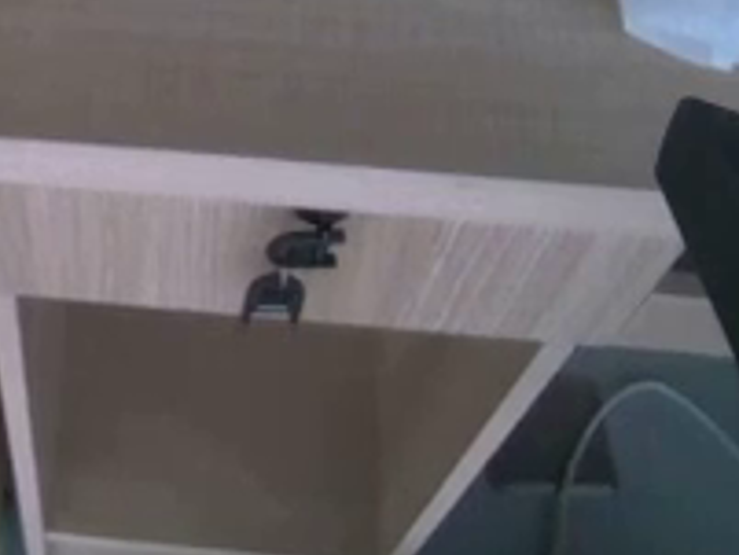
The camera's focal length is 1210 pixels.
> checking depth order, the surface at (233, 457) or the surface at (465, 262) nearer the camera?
The surface at (465, 262)
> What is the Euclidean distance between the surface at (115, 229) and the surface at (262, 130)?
Roughly 3.4 inches
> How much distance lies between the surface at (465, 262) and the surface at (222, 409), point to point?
Roughly 20.4 inches
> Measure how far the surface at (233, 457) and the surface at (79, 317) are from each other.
Roughly 6.7 inches
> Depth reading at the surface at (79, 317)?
Roughly 39.4 inches
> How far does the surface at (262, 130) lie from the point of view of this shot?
Roughly 16.8 inches
